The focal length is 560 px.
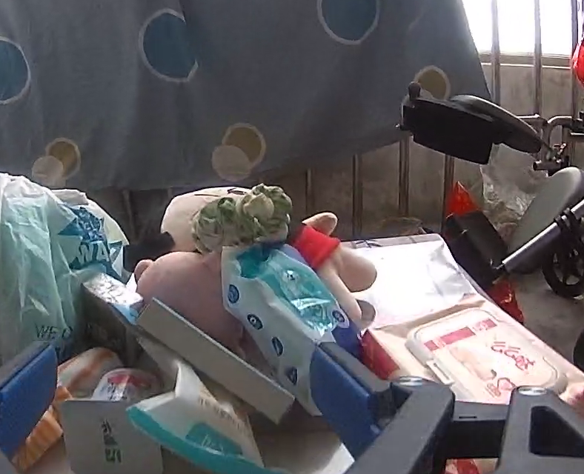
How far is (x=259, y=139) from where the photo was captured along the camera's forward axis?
1.670m

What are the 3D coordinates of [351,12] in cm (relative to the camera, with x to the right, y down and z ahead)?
(19.7, -65.8, 155.2)

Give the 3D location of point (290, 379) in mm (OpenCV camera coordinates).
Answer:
(1, 108, 415)

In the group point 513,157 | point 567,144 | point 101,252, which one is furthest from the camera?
point 513,157

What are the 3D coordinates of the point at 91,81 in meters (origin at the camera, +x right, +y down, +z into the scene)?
(-0.604, -0.485, 1.585)

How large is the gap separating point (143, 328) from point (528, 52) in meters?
1.706

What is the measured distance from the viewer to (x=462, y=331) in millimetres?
437

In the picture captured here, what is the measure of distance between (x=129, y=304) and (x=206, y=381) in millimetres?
113

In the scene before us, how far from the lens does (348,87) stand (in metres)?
1.630

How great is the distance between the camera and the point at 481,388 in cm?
37.1

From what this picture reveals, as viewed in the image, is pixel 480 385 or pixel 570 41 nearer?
pixel 480 385

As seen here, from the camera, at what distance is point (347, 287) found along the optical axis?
0.558m

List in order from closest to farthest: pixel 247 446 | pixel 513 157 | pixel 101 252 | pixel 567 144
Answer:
pixel 247 446
pixel 101 252
pixel 567 144
pixel 513 157

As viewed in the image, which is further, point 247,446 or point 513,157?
point 513,157

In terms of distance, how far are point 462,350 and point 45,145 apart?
5.205ft

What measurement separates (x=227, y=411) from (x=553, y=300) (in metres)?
1.312

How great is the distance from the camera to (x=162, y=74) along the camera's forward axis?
157.9 cm

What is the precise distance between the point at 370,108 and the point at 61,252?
1.347 meters

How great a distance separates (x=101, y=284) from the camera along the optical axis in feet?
1.487

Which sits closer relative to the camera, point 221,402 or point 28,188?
point 221,402

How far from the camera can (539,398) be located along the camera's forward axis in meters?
0.095

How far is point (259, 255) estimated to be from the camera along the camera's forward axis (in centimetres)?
46.2

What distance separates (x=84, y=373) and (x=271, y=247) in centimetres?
18.8
